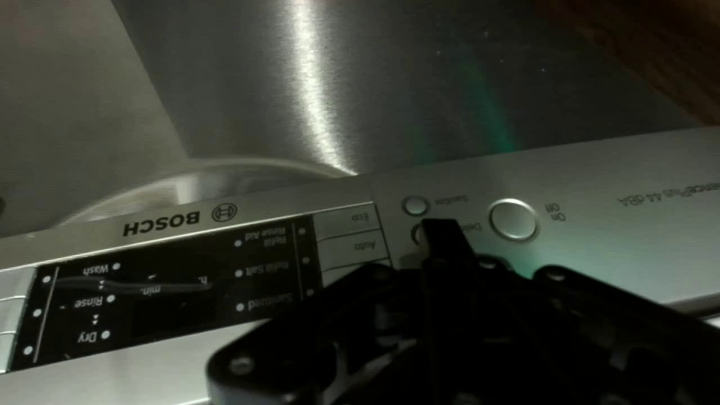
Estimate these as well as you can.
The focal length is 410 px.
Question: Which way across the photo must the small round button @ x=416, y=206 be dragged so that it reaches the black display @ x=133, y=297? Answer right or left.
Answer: left

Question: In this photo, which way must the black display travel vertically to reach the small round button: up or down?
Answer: up

